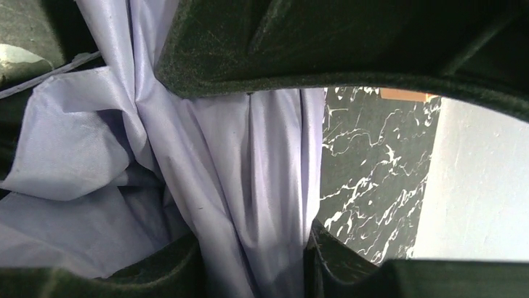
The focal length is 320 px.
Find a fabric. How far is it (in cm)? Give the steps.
Pixel: (227, 148)
Edges: (24, 118), (317, 207)
Size in pixels = sqrt((317 - 24)^2 + (207 - 118)^2) = 306 px
Actual size ≈ 8.7 cm
Distance from the camera = focal length * actual size / size in pixels = 320 * 8.7 / 306 = 9.1 cm
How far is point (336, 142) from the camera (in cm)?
25.0
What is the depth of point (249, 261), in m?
0.093
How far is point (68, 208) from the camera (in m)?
0.098
